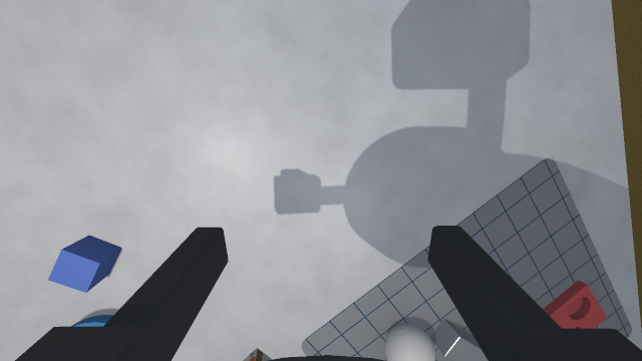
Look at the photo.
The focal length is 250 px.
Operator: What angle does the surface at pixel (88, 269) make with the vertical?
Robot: roughly 90°
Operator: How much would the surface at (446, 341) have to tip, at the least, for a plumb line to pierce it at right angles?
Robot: roughly 90°
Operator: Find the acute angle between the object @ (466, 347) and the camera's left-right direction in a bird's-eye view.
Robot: roughly 35°
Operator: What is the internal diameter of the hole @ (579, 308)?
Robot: roughly 1.3 in
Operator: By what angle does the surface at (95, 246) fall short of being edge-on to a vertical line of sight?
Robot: roughly 0°
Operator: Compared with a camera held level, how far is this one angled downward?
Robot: roughly 77°
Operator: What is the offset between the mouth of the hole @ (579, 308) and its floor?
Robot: roughly 0.4 in
